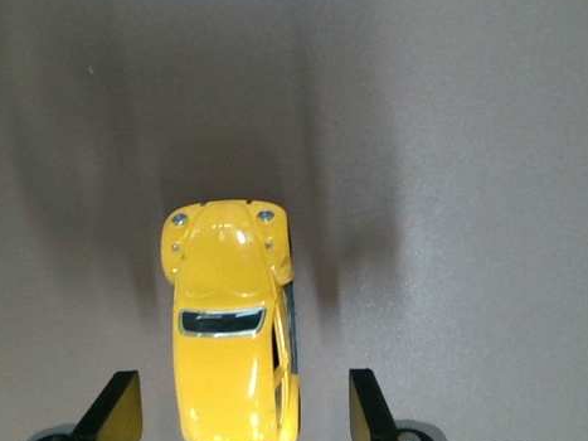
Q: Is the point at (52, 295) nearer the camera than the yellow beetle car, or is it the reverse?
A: yellow beetle car
